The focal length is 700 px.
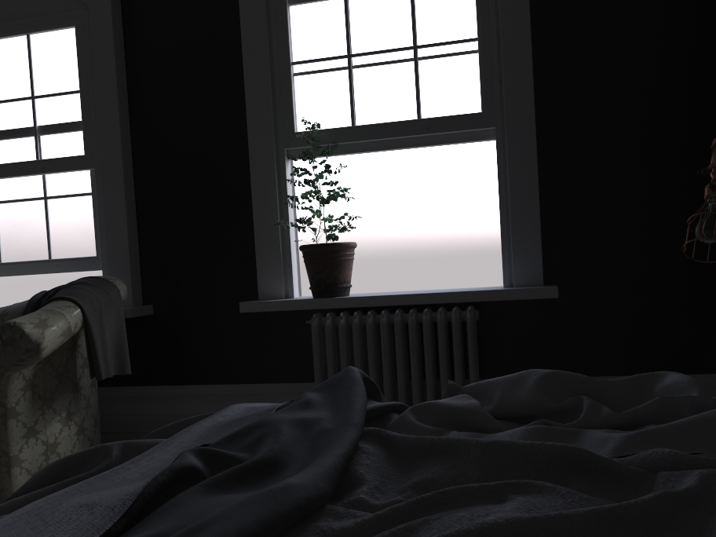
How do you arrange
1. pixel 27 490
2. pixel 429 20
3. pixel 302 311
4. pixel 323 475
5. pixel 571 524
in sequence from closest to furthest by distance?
pixel 571 524
pixel 323 475
pixel 27 490
pixel 429 20
pixel 302 311

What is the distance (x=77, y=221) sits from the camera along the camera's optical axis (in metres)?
5.05

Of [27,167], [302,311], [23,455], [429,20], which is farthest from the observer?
[27,167]

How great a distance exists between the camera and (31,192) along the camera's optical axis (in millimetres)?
5129

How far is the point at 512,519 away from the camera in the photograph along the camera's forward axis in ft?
3.14

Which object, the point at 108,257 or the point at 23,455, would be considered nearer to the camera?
the point at 23,455

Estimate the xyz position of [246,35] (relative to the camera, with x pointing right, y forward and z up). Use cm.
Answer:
(-73, 463, 153)

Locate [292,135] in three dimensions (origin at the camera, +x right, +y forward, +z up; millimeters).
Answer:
(-431, 4601, 872)

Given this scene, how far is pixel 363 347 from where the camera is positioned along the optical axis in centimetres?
436

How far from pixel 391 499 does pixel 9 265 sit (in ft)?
15.5

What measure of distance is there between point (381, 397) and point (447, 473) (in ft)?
2.47

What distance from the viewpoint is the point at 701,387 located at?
158 centimetres

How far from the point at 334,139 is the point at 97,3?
1945 millimetres

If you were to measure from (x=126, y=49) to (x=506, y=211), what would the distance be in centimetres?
290

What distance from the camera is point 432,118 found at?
4404mm

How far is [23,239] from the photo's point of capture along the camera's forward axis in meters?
5.15

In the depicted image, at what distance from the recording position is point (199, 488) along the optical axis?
126 centimetres

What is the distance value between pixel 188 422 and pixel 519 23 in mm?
3297

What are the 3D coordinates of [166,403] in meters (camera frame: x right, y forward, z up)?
(-1.37, 4.93, -0.96)

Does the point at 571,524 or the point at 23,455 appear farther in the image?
the point at 23,455

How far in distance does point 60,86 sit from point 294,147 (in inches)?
71.4

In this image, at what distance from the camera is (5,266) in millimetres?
5160

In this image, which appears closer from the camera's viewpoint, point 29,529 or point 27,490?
point 29,529
